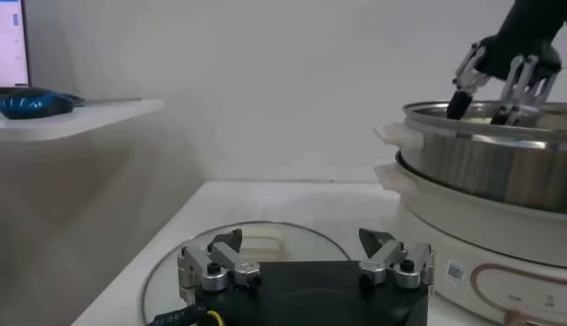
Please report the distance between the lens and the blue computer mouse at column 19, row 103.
364 mm
